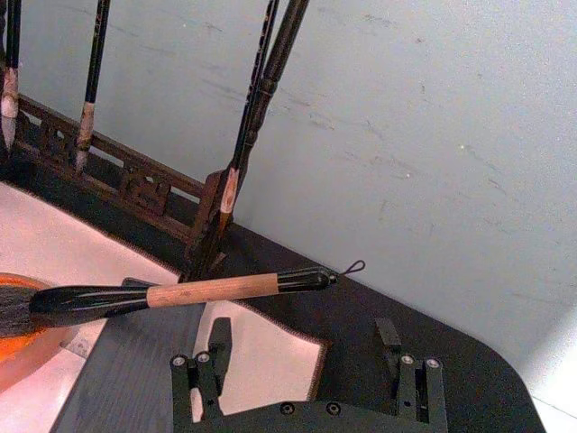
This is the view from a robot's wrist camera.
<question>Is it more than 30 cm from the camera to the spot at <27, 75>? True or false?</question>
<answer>True</answer>
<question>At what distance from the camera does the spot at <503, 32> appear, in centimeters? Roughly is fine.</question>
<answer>34 cm</answer>
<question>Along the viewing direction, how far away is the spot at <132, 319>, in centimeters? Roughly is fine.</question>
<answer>23 cm</answer>
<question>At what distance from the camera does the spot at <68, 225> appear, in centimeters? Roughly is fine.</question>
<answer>35 cm</answer>
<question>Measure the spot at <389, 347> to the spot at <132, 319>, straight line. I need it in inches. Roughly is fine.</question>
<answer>7 in</answer>
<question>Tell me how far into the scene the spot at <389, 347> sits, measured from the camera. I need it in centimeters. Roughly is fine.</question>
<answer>15 cm</answer>
